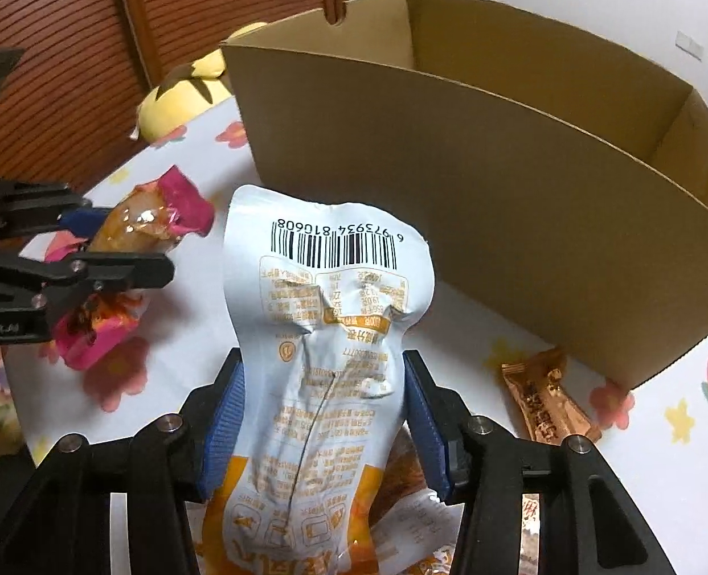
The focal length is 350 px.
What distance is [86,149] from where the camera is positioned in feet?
1.964

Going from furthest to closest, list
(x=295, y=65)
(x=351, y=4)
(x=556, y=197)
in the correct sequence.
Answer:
(x=351, y=4) → (x=295, y=65) → (x=556, y=197)

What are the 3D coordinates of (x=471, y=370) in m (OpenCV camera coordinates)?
(0.062, 0.044, 0.174)

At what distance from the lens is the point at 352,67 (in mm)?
127

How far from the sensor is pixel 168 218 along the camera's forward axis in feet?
0.461

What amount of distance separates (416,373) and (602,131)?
311 mm

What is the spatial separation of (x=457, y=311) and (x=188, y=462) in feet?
0.536

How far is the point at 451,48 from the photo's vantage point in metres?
0.287

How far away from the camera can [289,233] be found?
0.332 feet

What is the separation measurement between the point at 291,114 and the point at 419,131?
8.2 centimetres

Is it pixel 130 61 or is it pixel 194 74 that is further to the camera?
pixel 130 61

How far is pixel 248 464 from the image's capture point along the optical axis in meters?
0.089

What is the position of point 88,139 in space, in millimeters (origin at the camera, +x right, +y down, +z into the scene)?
(-615, -341, 590)

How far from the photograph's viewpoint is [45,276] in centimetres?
9.8

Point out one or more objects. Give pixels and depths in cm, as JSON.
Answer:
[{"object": "white pouch", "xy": [326, 344], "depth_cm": 9.6}]

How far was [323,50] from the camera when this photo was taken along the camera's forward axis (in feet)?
0.751

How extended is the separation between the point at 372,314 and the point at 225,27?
0.971 metres

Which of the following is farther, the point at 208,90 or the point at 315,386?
the point at 208,90
